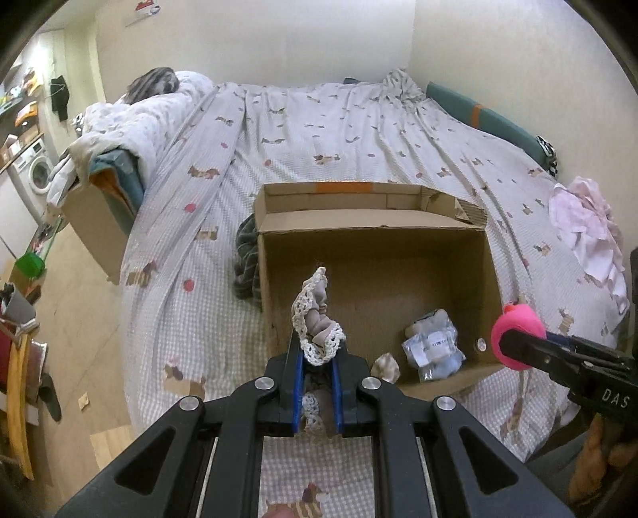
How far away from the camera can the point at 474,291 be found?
296mm

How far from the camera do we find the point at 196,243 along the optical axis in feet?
1.366

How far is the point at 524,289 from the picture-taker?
35.7 cm

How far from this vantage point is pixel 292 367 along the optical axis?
0.090 metres

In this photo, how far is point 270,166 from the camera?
1.972 ft

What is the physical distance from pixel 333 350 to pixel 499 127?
1.356 m

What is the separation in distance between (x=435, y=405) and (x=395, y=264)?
29.9 centimetres

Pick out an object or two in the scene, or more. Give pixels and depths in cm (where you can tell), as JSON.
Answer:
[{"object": "small pale crumpled cloth", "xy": [384, 366], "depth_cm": 26.4}, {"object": "dark striped cloth", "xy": [245, 259], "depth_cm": 34.6}, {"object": "open cardboard box", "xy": [375, 235], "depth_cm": 26.3}, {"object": "pink garment", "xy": [586, 227]}]

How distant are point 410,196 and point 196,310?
0.417m

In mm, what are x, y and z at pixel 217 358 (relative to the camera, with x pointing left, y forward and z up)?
(134, 302, -119)

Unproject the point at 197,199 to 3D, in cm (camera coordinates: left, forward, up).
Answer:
(24.7, 45.6, 14.9)

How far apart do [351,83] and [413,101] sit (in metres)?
0.441

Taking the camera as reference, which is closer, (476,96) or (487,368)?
(487,368)

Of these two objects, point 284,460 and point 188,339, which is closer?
point 284,460

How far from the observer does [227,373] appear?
0.947 ft

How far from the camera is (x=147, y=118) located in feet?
1.400

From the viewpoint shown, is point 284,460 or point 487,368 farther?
point 487,368

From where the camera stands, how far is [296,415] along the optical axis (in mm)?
70
